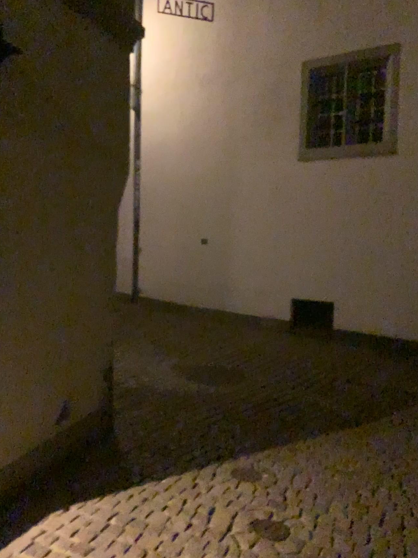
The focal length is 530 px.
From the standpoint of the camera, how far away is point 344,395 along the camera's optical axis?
190 inches

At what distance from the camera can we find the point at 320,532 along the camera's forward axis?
107 inches

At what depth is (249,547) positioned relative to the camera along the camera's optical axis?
2551 millimetres

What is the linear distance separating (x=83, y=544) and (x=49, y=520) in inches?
10.8

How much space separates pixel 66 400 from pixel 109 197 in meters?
1.38

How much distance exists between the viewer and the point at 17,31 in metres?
2.64

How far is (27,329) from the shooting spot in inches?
114

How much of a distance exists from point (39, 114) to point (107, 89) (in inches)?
30.4

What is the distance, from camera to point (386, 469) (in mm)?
3480

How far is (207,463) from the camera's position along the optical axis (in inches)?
134

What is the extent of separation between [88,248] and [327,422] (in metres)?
2.32

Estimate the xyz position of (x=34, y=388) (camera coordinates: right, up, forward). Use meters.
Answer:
(-0.99, -0.62, 3.00)

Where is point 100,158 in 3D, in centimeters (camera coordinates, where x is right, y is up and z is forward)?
(-73, 81, 352)

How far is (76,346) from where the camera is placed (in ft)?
11.2

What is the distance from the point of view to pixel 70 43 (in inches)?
123

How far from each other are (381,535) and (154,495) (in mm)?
1214

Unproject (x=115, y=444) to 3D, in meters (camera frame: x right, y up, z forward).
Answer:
(-0.64, -1.12, 3.59)

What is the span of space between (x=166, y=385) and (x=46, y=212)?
2.30 meters
